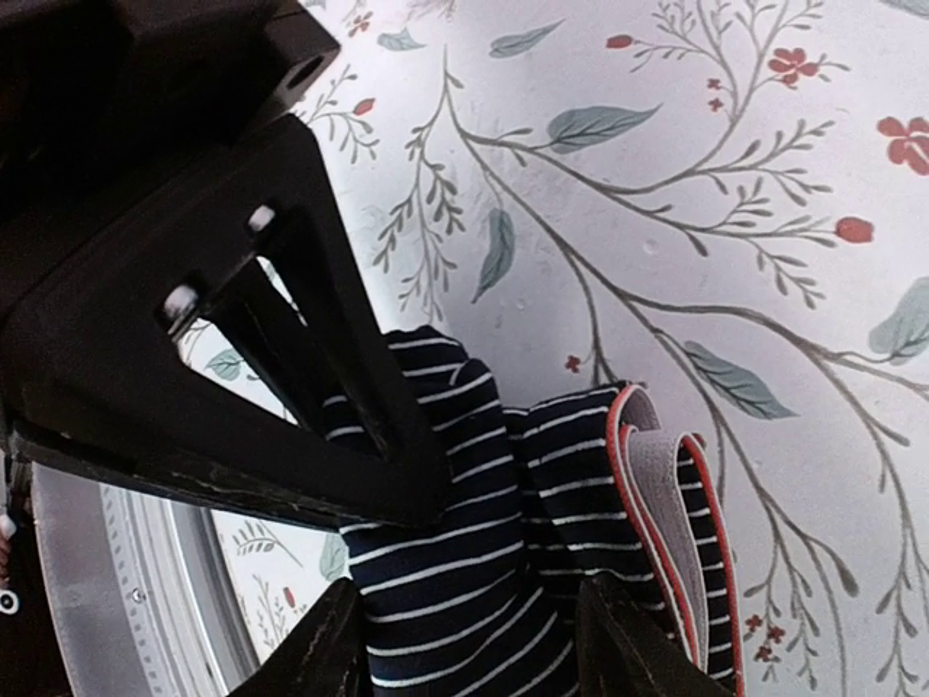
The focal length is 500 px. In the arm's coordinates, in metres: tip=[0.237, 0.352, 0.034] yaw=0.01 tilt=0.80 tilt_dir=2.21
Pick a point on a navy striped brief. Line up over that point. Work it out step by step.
Navy striped brief: pixel (481, 580)
Spot straight below the gripper: (473, 597)
Gap right in the picture ≈ 0.006 m
Gap up in the picture ≈ 0.006 m
Picture right, in the arm's axes = (cos(yaw), sin(yaw)) = (cos(0.01), sin(0.01)) = (1.000, 0.010)
Picture up, in the arm's axes = (-sin(yaw), cos(yaw)) = (-0.010, 1.000)
Move = gap right × picture right + gap up × picture up = 0.006 × (1.000, 0.010) + 0.006 × (-0.010, 1.000) = (0.006, 0.006) m
New position = tip + move = (0.237, 0.352) + (0.006, 0.006) = (0.243, 0.358) m
Length of the move = √(0.006² + 0.006²) = 0.008 m
Lined up already (within 0.02 m)? 0.008 < 0.02, so yes
